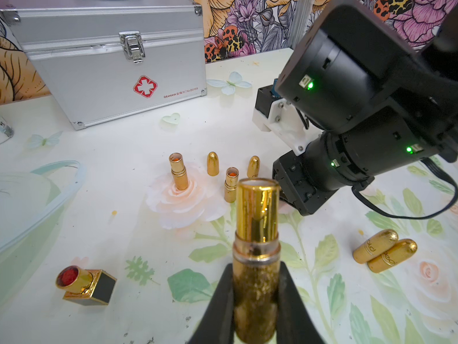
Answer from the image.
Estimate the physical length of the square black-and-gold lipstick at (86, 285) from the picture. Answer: Approx. 5.7 cm.
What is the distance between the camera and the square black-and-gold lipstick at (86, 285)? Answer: Approx. 17.7 cm.
